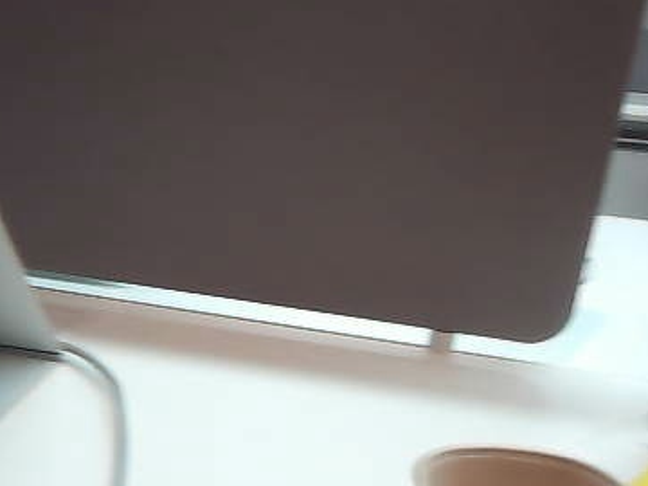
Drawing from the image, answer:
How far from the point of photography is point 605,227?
124.0cm

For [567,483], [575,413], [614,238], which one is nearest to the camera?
[567,483]

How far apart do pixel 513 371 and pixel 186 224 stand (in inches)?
12.05

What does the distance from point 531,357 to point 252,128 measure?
0.310m

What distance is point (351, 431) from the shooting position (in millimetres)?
557

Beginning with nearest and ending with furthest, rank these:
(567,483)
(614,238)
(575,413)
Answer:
(567,483)
(575,413)
(614,238)

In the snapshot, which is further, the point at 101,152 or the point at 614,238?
the point at 614,238

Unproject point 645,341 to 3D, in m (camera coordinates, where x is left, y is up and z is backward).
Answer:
(-0.299, -0.093, -0.786)

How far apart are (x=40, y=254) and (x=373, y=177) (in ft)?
1.048

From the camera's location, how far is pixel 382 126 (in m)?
0.663

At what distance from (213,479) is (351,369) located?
20.6 centimetres

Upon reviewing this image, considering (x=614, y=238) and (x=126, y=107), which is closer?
(x=126, y=107)

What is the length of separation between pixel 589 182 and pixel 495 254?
0.291 feet

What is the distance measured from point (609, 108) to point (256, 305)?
0.352 metres

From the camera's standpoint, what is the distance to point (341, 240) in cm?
69.7

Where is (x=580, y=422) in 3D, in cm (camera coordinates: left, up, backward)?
(-18.7, -13.1, -60.5)

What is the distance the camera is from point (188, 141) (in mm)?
693

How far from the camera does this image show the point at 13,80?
2.304 ft

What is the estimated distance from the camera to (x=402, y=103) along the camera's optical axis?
25.81 inches

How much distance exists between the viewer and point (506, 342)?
750 mm

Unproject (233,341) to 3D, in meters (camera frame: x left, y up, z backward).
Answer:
(0.078, -0.084, -0.694)

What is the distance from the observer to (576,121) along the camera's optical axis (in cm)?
63.9
